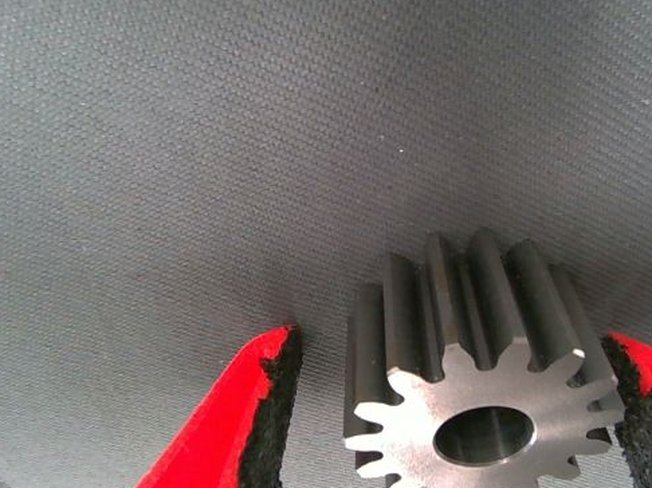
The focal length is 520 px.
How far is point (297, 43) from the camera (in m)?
0.068
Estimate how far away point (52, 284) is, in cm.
8.7
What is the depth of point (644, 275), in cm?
9.4
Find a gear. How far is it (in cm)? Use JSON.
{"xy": [480, 382], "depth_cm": 7.1}
